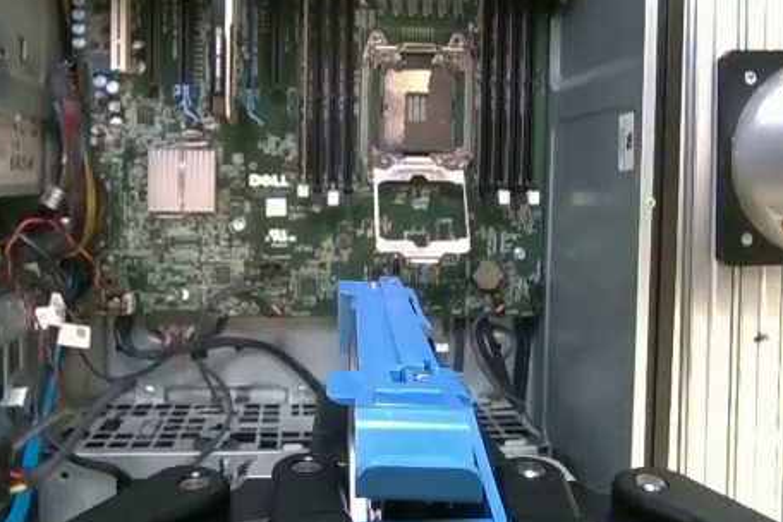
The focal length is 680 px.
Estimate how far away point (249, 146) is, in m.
0.466
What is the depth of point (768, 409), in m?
0.532
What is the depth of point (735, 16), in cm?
51.4
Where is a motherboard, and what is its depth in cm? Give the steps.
Position in the image: (315, 67)
Edge pixels: (89, 91), (544, 95)
Span in pixels = √((544 − 89)² + (95 − 91)²) = 455 px
Actual span ≈ 31.2 cm
Depth = focal length × actual span / span in pixels = 680 × 31.2 / 455 = 46.6 cm
